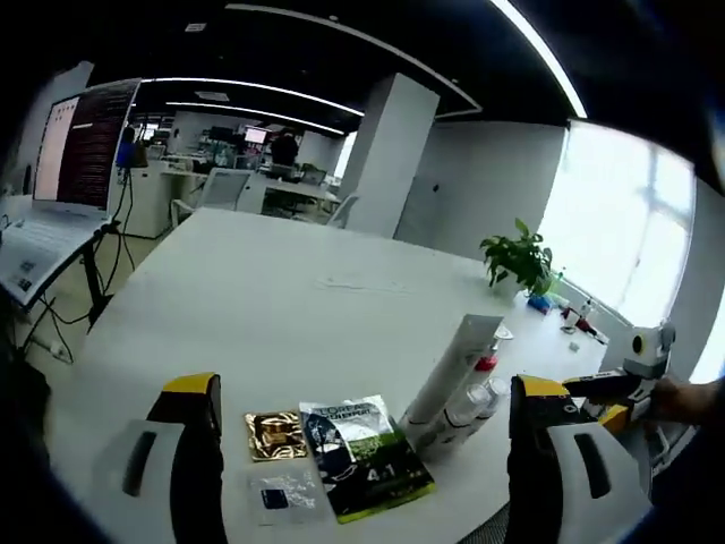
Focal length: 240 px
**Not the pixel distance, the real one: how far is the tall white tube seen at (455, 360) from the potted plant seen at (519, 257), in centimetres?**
90

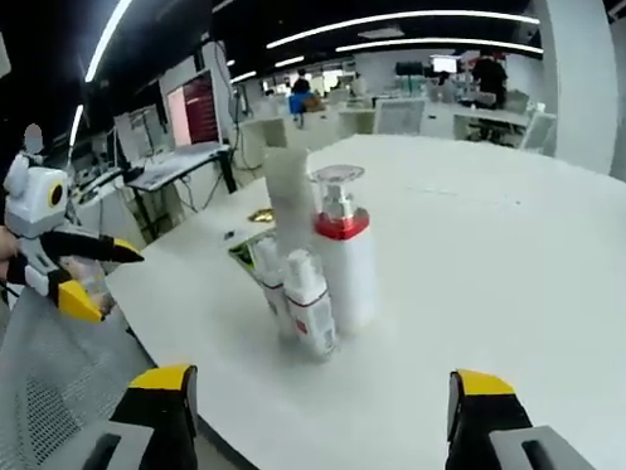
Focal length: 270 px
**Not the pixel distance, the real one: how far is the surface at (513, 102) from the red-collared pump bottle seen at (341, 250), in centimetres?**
430

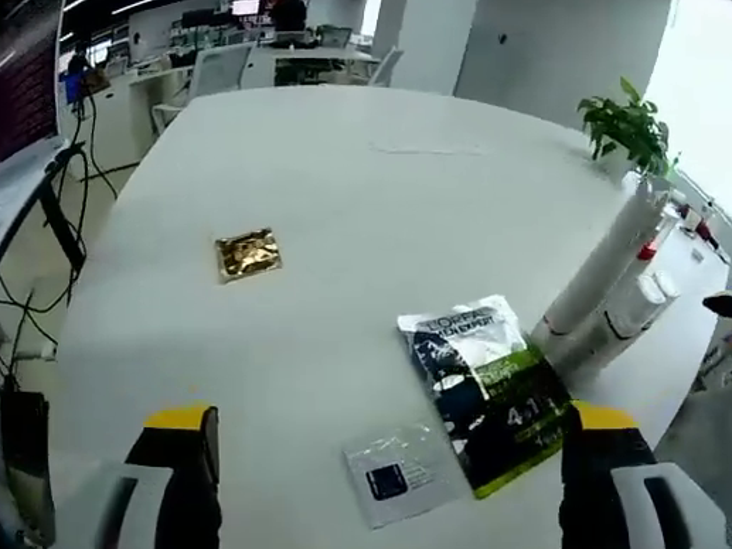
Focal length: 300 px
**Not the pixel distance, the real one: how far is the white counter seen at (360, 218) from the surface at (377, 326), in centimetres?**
15

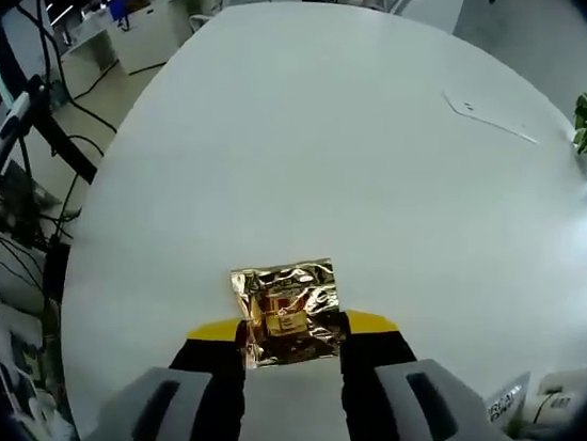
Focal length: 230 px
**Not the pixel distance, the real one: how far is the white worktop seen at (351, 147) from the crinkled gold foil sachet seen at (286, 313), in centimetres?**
15

